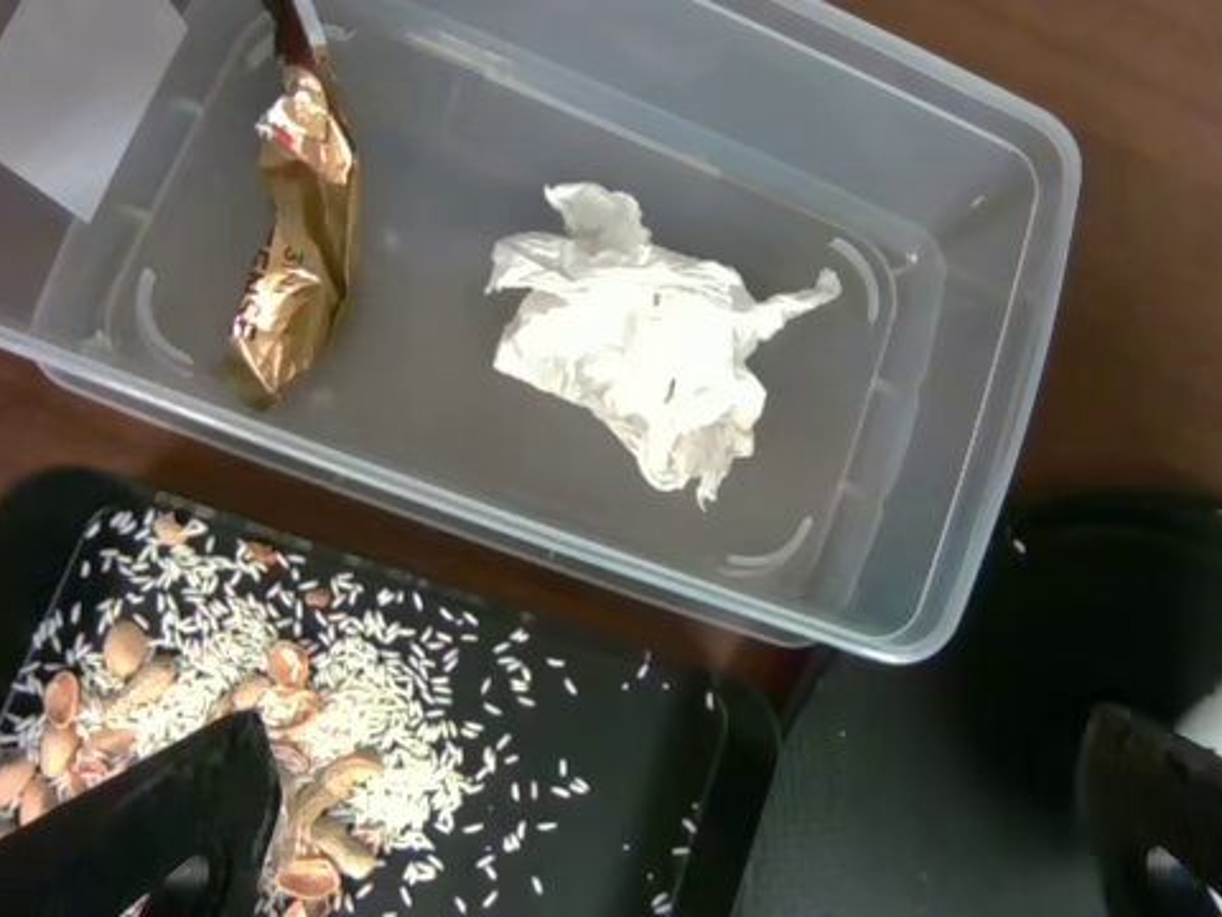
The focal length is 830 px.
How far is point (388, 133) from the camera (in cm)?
33.5
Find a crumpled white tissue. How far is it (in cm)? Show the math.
Position in the image: (645, 360)
Edge pixels: (498, 245), (764, 390)
Size in pixels = √((764 - 498)² + (390 - 245)²) = 303 px
True size ≈ 11.1 cm
Depth = focal length · true size / size in pixels = 830 · 11.1 / 303 = 30.4 cm
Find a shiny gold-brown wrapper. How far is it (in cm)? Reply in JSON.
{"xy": [296, 243], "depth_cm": 29.2}
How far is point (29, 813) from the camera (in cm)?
28.3
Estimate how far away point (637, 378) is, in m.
0.298
